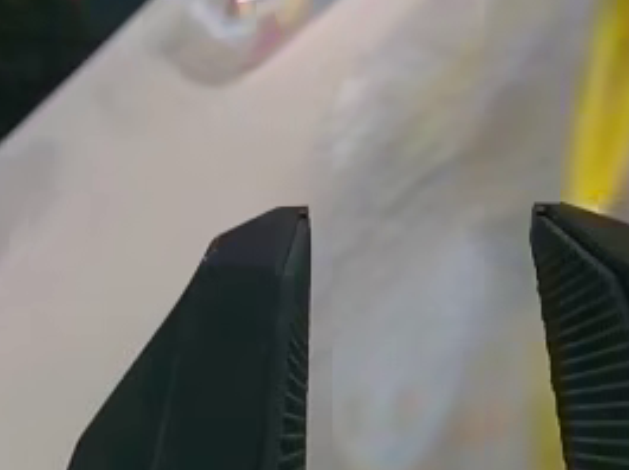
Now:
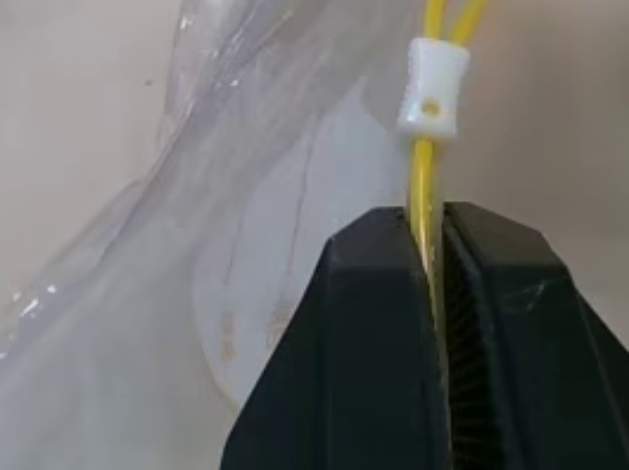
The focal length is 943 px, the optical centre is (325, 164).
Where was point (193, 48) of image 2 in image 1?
[316, 171]
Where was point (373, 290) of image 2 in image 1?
on the gripper
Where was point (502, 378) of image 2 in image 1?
on the gripper
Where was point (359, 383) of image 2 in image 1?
on the gripper
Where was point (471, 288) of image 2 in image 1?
on the gripper
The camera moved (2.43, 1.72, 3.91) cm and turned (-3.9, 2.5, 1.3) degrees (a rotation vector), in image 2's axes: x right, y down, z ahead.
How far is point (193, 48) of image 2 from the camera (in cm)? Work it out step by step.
In image 1: (316, 171)
Lens distortion: small
Corrected for the turn = (316, 171) rotated by (3.9, -2.5, -1.3) degrees = (274, 107)
Shift in x = 274 − 193 = 81 px
Pixels from centre = 274 − 325 = -51 px
Depth = (focal length × move right − pixels from centre × move ahead) / shift = (943 × 2.43 − (-51) × 3.91) / 81 = (2291.49 − (-199.41)) / 81 = 2490.9 / 81 = 30.8 cm
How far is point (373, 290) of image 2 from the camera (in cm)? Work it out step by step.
In image 1: it moves with the camera, so can't triangulate
Depth ≈ 7.6 cm
